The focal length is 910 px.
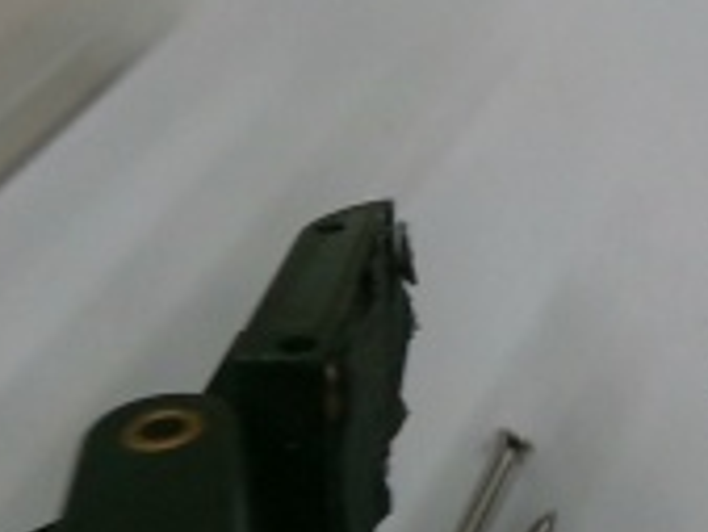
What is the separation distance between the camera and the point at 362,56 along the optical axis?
0.196 metres

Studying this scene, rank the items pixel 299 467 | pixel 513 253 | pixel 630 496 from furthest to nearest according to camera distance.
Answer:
pixel 513 253
pixel 630 496
pixel 299 467

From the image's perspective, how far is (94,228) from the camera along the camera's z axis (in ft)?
0.577

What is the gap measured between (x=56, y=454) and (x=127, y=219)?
0.147 feet

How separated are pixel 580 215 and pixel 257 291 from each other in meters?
0.063

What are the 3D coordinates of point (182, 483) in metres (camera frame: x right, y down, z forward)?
(-0.012, 0.016, 0.068)

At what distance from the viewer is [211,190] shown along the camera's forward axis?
0.589 feet

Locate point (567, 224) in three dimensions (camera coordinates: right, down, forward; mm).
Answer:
(42, -8, 173)

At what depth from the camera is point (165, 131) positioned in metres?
0.187

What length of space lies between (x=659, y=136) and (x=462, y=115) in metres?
0.042

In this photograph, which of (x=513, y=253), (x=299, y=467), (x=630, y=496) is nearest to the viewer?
(x=299, y=467)

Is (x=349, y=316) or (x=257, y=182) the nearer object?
(x=349, y=316)

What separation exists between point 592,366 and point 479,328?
21 mm

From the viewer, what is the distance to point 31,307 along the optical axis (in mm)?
168

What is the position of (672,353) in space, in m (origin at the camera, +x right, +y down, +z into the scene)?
(0.058, 0.016, 0.159)

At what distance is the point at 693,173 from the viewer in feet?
0.586

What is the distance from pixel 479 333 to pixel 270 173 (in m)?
0.052

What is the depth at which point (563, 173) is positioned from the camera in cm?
17.9

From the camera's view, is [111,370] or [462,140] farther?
[462,140]

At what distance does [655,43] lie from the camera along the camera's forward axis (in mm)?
197

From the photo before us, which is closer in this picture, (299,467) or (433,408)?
(299,467)

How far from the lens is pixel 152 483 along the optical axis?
0.226ft

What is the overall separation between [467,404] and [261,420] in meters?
0.084
